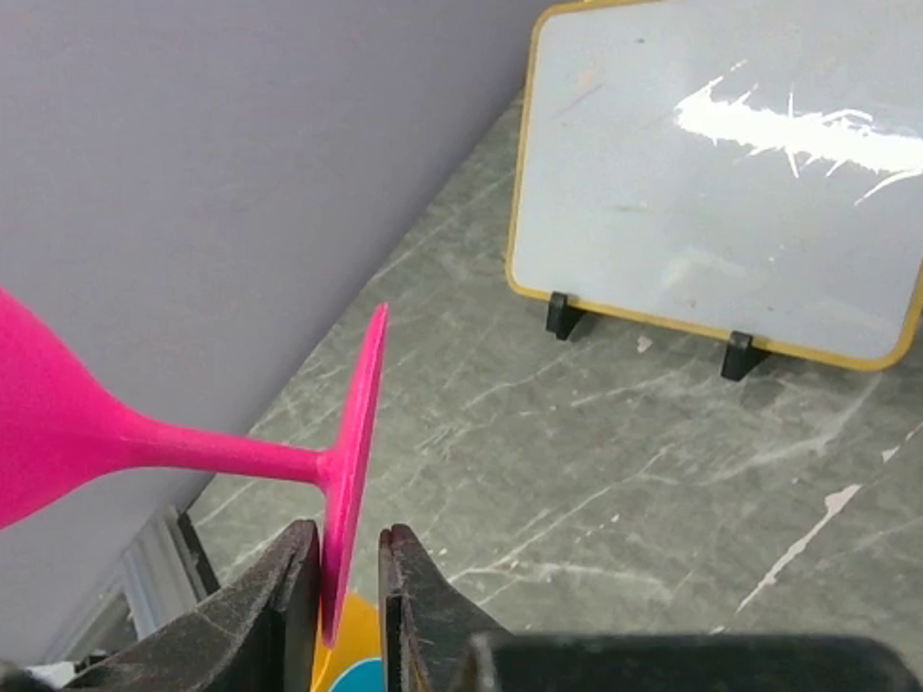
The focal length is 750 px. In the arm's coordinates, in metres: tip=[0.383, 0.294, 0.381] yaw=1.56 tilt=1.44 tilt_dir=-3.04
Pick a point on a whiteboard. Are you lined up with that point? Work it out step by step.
Whiteboard: at (740, 165)
Where the gripper would land if lowered straight down: (363, 528)
Gap right in the image ≈ 0.066 m
Gap up in the image ≈ 0.321 m
Image right, in the arm's axes = (cos(yaw), sin(yaw)) = (cos(1.56), sin(1.56)) = (0.011, 1.000)
Image up, in the arm's axes = (-sin(yaw), cos(yaw)) = (-1.000, 0.011)
Move = gap right * image right + gap up * image up = 0.066 * (0.011, 1.000) + 0.321 * (-1.000, 0.011) = (-0.320, 0.070) m
New position = tip + move = (0.383, 0.294) + (-0.320, 0.070) = (0.063, 0.364) m
Length of the move = sqrt((-0.320)^2 + 0.070^2) = 0.328 m
Lined up (within 0.02 m)? 0.328 >= 0.02, so no
